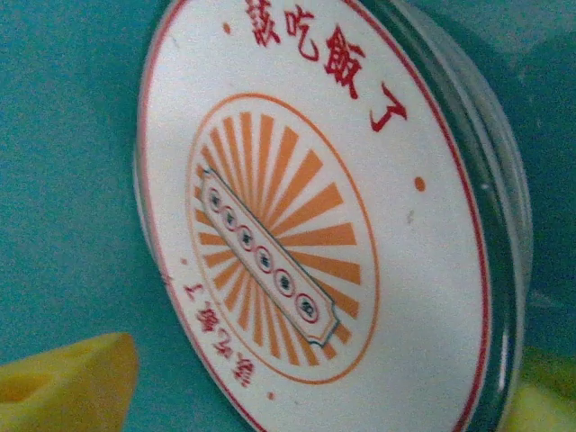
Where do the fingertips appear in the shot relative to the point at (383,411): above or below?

Above.

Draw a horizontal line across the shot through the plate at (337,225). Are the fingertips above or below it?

Below.

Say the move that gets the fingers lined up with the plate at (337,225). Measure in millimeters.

11 mm to the right; 34 mm up.

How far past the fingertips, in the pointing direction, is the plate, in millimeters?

Roughly 5 mm.

